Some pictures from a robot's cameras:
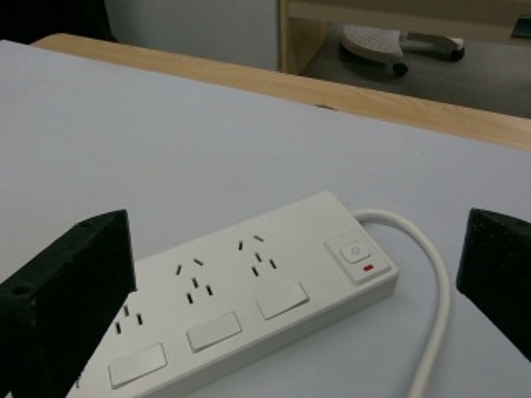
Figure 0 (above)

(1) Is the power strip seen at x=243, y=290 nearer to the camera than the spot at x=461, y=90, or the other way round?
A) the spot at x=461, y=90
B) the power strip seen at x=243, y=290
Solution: B)
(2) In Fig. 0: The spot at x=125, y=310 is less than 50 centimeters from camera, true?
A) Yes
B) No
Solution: A)
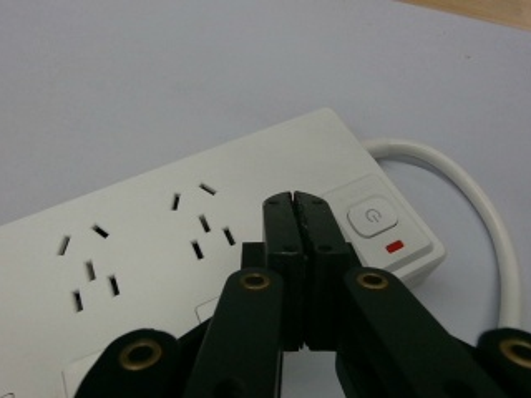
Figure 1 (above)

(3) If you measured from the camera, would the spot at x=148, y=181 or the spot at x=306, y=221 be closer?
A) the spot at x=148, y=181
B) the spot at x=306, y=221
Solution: B)
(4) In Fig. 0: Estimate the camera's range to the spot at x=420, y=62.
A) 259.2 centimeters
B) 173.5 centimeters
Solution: B)
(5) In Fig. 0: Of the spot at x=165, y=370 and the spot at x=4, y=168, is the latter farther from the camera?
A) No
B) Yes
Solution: B)
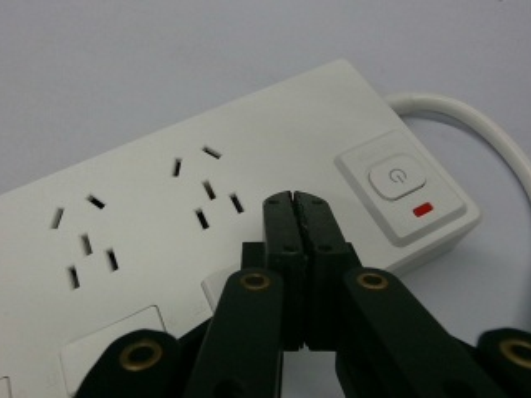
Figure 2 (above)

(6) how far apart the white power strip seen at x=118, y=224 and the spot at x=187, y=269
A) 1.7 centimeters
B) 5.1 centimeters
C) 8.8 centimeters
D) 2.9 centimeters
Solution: D)
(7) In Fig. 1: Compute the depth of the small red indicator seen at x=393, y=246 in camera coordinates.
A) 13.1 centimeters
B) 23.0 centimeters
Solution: A)
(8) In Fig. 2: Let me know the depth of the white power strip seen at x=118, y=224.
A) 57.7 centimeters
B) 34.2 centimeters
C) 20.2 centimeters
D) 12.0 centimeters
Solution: D)
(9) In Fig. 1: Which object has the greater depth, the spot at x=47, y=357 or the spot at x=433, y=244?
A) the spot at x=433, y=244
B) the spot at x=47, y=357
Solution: A)
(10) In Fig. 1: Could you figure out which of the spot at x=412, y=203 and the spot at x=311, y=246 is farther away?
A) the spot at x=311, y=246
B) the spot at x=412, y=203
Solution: B)
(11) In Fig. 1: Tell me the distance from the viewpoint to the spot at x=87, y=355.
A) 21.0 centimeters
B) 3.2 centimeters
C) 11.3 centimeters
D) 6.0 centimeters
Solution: C)
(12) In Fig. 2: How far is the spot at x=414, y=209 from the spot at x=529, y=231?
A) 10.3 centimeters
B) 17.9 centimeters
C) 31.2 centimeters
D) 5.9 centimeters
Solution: D)
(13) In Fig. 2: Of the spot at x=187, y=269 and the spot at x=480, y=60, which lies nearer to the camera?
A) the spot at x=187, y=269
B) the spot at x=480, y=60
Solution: A)
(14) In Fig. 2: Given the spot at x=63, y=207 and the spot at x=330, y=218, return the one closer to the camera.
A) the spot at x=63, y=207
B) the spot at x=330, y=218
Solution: B)
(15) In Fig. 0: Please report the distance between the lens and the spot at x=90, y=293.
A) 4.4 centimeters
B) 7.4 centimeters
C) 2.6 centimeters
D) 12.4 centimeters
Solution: B)
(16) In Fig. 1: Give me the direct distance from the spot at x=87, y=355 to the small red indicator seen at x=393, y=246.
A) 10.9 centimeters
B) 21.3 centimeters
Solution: A)
